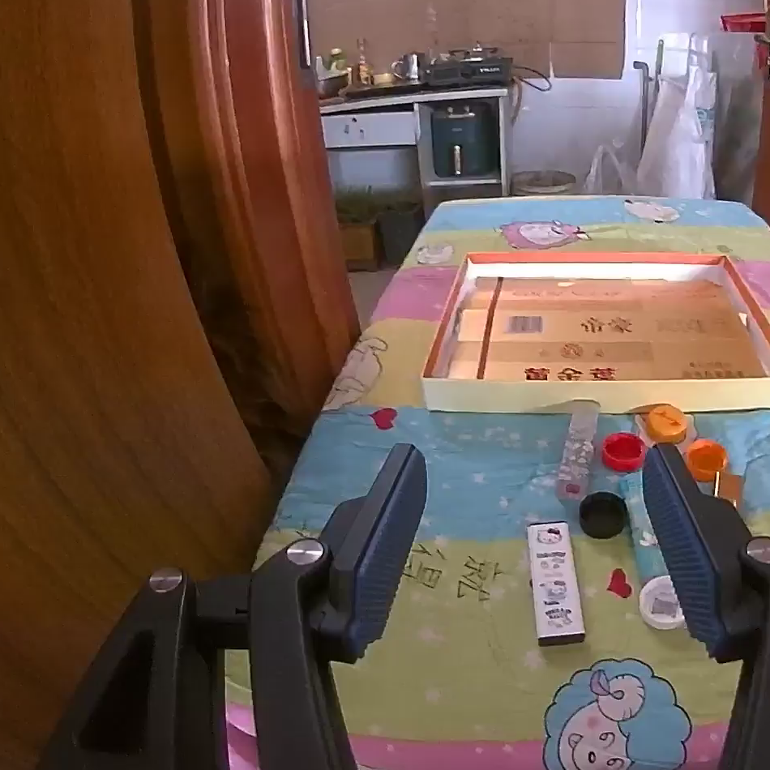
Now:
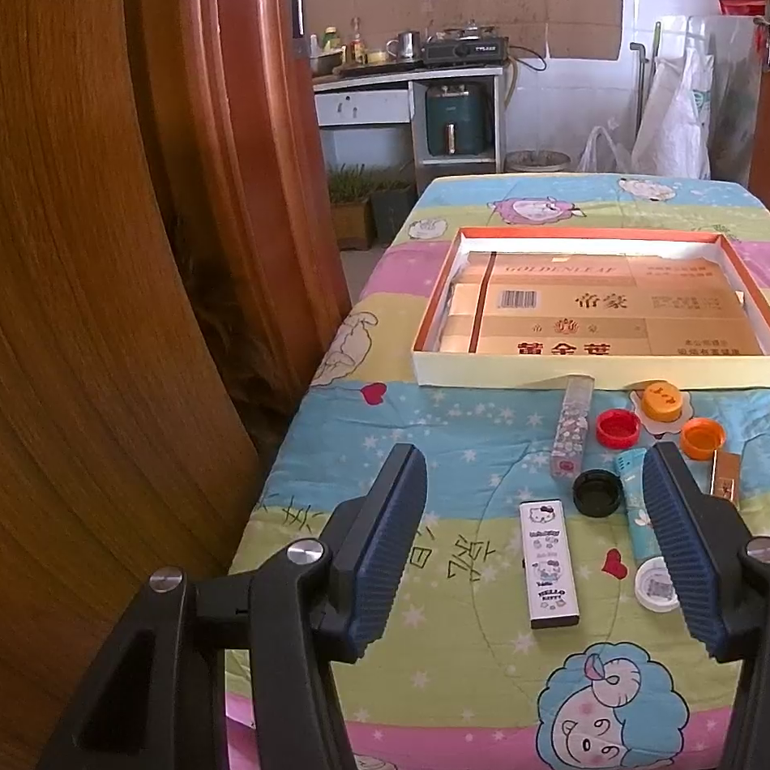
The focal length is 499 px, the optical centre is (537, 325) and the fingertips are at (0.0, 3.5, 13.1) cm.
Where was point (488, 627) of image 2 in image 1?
[497, 645]
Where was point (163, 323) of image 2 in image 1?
[182, 353]
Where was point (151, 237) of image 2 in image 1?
[169, 269]
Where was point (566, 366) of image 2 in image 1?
[572, 391]
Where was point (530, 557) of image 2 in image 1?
[537, 577]
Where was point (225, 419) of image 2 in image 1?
[240, 443]
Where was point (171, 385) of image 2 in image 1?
[188, 412]
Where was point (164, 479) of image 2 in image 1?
[182, 504]
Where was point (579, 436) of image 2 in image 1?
[585, 459]
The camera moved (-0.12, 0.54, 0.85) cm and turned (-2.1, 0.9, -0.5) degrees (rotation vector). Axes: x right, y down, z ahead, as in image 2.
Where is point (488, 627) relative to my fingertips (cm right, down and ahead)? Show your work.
In image 1: (497, 645)
Lens distortion: too large to triangulate
Depth: about 22.1 cm
Right of the camera: about -2.5 cm
Down from the camera: about 15.5 cm
From the fingertips = (right, down, depth) - fingertips = (-2.5, 15.5, 22.1) - (0.0, 3.5, 13.1) = (-2.5, 12.0, 9.0) cm
Would the fingertips close on that exact spot? no
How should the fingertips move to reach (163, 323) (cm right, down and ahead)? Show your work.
In image 1: (182, 353)
Lens distortion: too large to triangulate
Depth: about 21.8 cm
Right of the camera: about -20.6 cm
Down from the camera: about -0.1 cm
From the fingertips = (right, down, depth) - fingertips = (-20.6, -0.1, 21.8) - (0.0, 3.5, 13.1) = (-20.6, -3.6, 8.7) cm
Would the fingertips close on that exact spot? no
